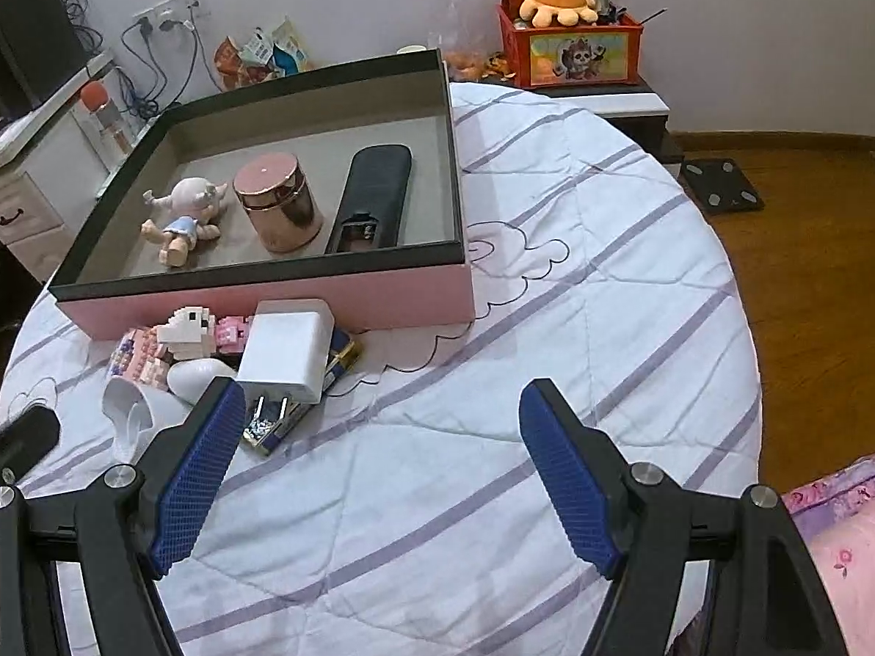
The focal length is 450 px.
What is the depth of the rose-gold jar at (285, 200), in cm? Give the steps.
Physical span ~ 4.1 cm
Edge pixels: (248, 218), (309, 189)
Span in the image = sqrt((309 - 248)**2 + (218 - 189)**2) = 68 px
Depth = focal length * physical span / span in the image = 450 * 4.1 / 68 = 27.1 cm
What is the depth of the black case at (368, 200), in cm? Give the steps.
Physical span ~ 4.1 cm
Edge pixels: (343, 195), (404, 207)
Span in the image = sqrt((404 - 343)**2 + (207 - 195)**2) = 62 px
Depth = focal length * physical span / span in the image = 450 * 4.1 / 62 = 29.8 cm
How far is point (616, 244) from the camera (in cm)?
23.4
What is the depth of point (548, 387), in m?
0.10
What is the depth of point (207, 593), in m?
0.15
